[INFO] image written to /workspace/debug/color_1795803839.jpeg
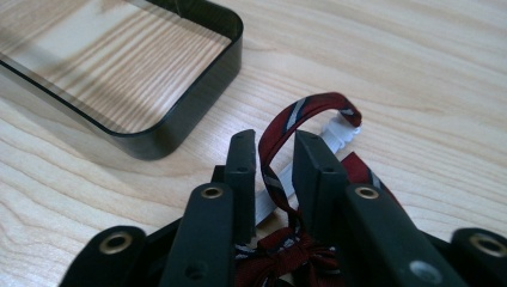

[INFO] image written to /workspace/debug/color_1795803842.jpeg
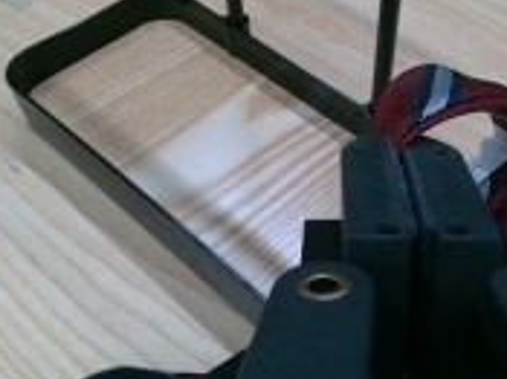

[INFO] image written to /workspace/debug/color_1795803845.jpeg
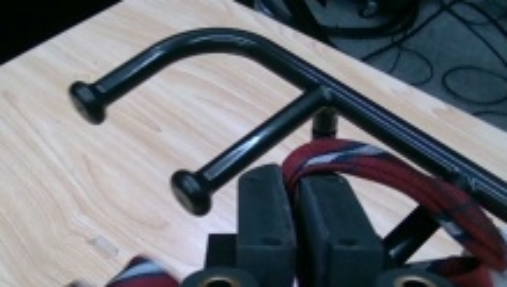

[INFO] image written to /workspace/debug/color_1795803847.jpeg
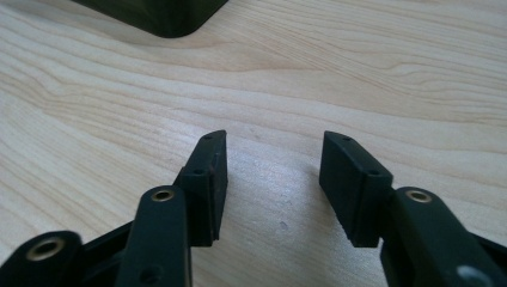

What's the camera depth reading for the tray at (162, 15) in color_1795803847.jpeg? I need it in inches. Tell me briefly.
About 5.6 inches from the camera.
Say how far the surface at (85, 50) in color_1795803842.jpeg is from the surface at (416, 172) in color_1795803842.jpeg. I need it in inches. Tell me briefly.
I get 10.5 inches.
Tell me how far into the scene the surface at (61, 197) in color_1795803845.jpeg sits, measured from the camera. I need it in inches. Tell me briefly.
I'd estimate 14.2 inches.
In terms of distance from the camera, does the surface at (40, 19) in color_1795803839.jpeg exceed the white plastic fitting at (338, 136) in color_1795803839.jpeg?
Yep.
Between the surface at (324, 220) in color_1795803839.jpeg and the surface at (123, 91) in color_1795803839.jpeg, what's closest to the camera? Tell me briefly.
the surface at (324, 220) in color_1795803839.jpeg
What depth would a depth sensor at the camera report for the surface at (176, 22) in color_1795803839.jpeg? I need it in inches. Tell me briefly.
Roughly 7.0 inches from the viewpoint.
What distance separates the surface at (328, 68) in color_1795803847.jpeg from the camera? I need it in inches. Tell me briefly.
Roughly 5.7 inches from the viewpoint.
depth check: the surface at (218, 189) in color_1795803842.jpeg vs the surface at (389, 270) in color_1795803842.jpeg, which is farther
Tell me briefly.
The surface at (218, 189) in color_1795803842.jpeg is the more distant one.
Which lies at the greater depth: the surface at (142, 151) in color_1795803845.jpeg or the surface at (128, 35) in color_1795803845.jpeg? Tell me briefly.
That would be the surface at (128, 35) in color_1795803845.jpeg.
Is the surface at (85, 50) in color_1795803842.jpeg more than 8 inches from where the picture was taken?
Yep.
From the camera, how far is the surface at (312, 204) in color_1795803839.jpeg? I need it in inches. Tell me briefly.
Depth: 3.1 inches.
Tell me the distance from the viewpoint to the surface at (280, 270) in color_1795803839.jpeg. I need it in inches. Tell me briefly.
Maybe 3.8 inches.
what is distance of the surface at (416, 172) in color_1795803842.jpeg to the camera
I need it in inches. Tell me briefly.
Looks like 3.7 inches.
